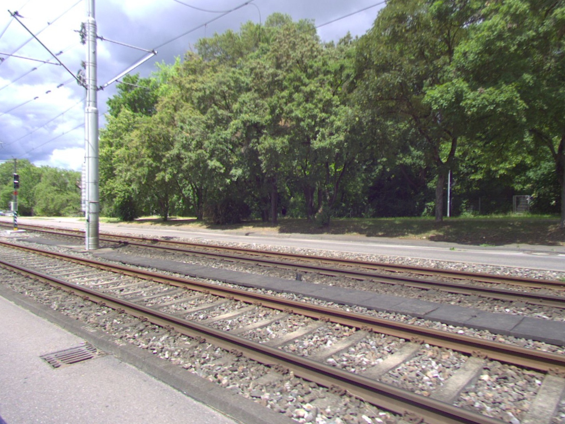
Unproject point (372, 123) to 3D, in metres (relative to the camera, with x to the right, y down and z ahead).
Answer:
(3.39, -3.24, 14.90)

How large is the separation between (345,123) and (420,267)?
879 cm

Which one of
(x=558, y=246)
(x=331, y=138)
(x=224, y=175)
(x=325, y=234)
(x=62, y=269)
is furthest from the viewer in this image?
(x=224, y=175)

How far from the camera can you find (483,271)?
8.15 meters

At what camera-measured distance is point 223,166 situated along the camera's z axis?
77.2 feet

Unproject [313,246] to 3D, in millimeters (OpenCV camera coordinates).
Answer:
(1111, 1205, 14573)

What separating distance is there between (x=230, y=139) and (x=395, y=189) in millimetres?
20990

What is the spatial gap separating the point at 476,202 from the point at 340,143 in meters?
20.3

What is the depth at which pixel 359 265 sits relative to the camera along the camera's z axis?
9.44 metres

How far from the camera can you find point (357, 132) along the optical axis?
651 inches

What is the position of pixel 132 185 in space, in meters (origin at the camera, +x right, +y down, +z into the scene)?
(-13.04, -2.27, 35.35)

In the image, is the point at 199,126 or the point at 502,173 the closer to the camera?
the point at 199,126

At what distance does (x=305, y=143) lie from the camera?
19.7 meters

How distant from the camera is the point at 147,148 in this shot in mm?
28847

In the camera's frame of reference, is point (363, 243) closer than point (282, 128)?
Yes

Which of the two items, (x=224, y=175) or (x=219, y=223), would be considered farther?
(x=219, y=223)

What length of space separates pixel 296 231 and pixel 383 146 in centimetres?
623

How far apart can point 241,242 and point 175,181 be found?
53.3ft

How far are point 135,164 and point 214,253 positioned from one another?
72.9 feet

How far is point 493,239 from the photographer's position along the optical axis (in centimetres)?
1467

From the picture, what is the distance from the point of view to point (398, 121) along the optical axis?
18.5 metres

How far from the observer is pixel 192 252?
12.0 meters

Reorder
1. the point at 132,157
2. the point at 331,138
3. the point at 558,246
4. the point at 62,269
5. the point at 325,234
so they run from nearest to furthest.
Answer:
1. the point at 62,269
2. the point at 558,246
3. the point at 331,138
4. the point at 325,234
5. the point at 132,157
